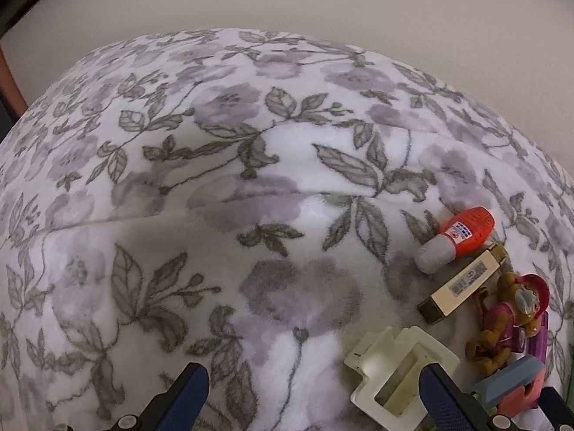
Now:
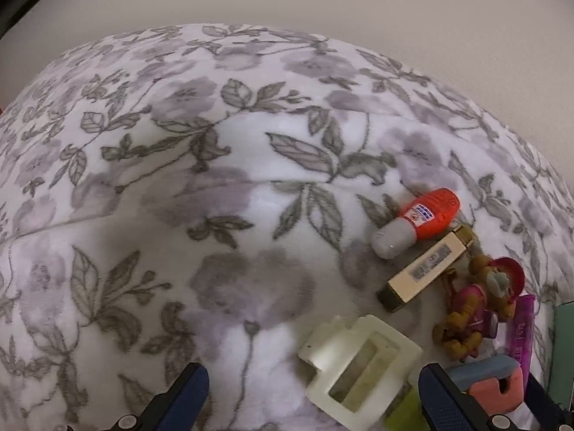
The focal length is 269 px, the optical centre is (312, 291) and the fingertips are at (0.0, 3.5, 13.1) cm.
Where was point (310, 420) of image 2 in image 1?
[351, 424]
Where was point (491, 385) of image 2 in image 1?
[516, 394]
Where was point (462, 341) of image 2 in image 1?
[493, 357]
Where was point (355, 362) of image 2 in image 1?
[398, 371]
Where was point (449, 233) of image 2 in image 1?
[485, 251]
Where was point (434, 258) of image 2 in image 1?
[471, 274]
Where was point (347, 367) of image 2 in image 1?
[392, 375]
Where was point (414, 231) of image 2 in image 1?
[454, 248]
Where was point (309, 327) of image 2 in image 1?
[356, 336]
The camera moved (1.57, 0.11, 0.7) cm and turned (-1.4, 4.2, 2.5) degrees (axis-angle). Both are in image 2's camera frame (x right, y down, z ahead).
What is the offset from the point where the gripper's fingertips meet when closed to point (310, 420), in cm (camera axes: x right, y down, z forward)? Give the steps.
In image 1: (351, 424)
Lens distortion: too large to triangulate
Estimated depth ≈ 13.1 cm
Right of the camera ≈ -0.1 cm
Down from the camera ≈ 6.8 cm
Offset = (right, down, depth) - fingertips = (-0.1, 6.8, 13.1) - (0.0, 3.5, 13.1) = (-0.1, 3.3, 0.0) cm
If I closed now, would that point be between the fingertips? no
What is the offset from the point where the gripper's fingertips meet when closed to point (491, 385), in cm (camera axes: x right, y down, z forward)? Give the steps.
In image 1: (516, 394)
Lens distortion: too large to triangulate
Estimated depth ≈ 12.7 cm
Right of the camera ≈ 10.7 cm
Down from the camera ≈ 5.6 cm
Offset = (right, down, depth) - fingertips = (10.7, 5.6, 12.7) - (0.0, 3.5, 13.1) = (10.7, 2.1, -0.4) cm
If I closed now, would that point be between the fingertips? no
